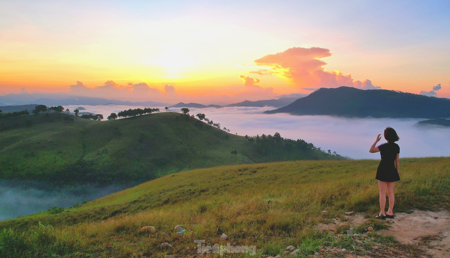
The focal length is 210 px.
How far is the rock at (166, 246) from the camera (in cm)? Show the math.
Endpoints: (160, 248), (171, 245)
True size ~ 32.7 cm
Size in the image = sqrt((171 - 160)**2 + (248 - 245)**2) = 11 px
Depth = focal length * true size / size in the image = 210 * 32.7 / 11 = 624.3 cm
